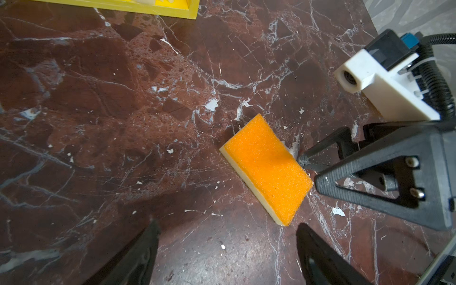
the orange-faced sponge seen at x=257, y=154 measured width ... 7.1 cm.
the orange-faced sponge seen at x=257, y=154 camera depth ... 19.5 cm.
the orange-faced sponge seen at x=257, y=154 longest visible dimension ... 11.5 cm.
